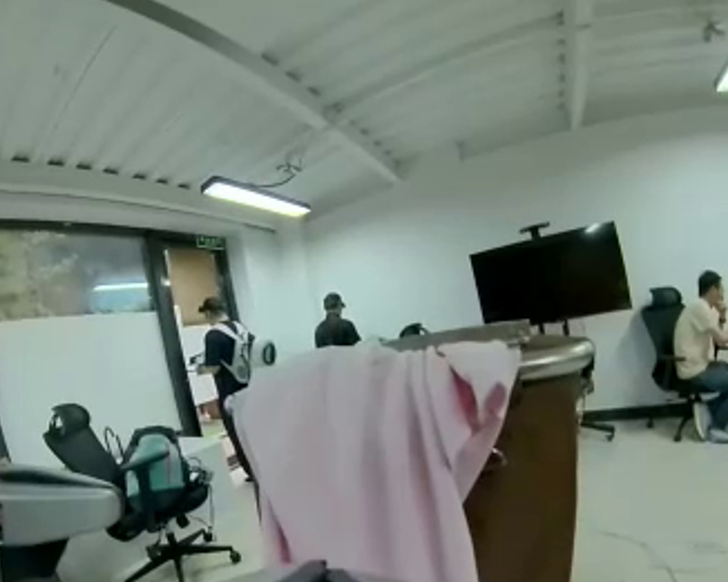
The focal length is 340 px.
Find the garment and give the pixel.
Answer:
(371, 456)

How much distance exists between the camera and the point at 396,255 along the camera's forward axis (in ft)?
12.49

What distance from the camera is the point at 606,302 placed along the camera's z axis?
2.49m

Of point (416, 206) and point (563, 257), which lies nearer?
point (563, 257)

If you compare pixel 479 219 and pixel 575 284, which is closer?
pixel 575 284

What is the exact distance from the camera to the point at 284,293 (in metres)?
4.21

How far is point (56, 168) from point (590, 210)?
14.663 ft

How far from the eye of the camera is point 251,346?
2.76 metres

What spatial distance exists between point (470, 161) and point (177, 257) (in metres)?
3.16

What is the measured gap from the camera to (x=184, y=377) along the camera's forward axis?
9.842 feet

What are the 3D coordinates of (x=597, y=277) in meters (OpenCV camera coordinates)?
(1.860, -0.192, 2.536)

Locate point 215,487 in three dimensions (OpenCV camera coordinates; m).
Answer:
(-1.165, 1.495, 2.165)

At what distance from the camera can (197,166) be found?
2.89 m

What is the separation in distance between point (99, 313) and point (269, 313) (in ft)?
6.03

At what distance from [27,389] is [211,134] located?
2.50 metres

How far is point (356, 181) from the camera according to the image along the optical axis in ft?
13.11

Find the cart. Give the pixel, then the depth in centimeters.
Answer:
(532, 491), 28.1 centimeters

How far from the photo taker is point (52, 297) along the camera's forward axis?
2234 millimetres

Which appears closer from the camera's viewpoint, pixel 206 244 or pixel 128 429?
pixel 128 429
